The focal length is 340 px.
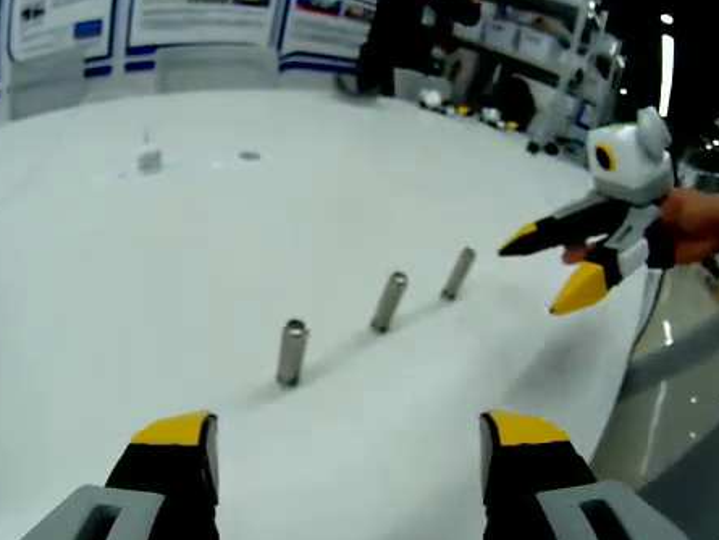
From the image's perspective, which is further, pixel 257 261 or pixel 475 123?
pixel 475 123

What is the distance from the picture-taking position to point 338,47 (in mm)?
2190

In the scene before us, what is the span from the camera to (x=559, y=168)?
1.132 m

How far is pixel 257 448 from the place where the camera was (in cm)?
18.5

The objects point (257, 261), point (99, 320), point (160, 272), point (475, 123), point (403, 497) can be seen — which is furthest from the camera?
point (475, 123)

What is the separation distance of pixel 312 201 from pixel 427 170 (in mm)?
307

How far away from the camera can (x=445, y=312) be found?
1.071 feet

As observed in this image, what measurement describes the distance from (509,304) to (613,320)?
19.8cm

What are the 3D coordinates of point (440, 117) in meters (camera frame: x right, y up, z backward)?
(0.331, 0.609, -1.257)

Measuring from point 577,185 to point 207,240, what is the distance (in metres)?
1.182

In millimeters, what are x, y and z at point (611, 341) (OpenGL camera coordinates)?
(326, -96, -349)

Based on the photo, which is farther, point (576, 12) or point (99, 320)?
point (576, 12)

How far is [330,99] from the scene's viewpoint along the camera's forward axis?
3.469 feet

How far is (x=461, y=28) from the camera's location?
7.298 ft

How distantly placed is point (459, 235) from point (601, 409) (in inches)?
11.71

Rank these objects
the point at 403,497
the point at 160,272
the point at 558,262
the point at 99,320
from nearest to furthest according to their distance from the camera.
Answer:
the point at 403,497 → the point at 99,320 → the point at 160,272 → the point at 558,262

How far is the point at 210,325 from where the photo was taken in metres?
0.249

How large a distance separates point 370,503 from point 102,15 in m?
2.246

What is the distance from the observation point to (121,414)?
0.556ft

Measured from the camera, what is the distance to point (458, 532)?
16.2 centimetres

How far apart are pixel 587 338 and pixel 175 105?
0.958 m

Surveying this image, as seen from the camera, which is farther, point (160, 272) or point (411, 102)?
point (411, 102)

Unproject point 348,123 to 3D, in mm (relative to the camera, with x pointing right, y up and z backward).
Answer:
(-26, 368, -810)
